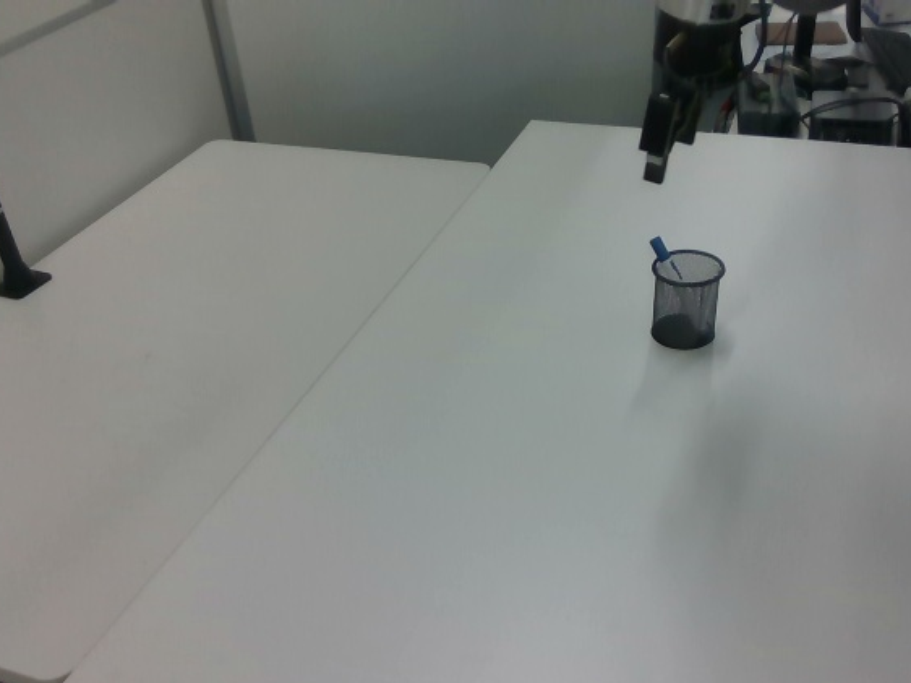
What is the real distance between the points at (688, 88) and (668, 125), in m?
0.05
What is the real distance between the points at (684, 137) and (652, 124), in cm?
13.4
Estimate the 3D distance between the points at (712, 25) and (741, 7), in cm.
3.0
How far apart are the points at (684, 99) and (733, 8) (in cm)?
10.0
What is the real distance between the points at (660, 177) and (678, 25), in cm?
15.4
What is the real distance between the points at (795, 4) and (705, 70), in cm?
15.2
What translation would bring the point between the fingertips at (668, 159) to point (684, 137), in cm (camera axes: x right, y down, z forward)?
2.2, -3.0, 2.3
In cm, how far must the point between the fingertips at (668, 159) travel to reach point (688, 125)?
4.8
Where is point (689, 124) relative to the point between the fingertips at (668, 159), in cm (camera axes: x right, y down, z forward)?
2.5, -4.1, 1.0
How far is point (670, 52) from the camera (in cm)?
95.4
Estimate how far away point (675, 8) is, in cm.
92.0
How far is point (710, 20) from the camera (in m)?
0.91
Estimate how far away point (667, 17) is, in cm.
95.2
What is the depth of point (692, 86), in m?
0.99
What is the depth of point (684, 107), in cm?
99.0
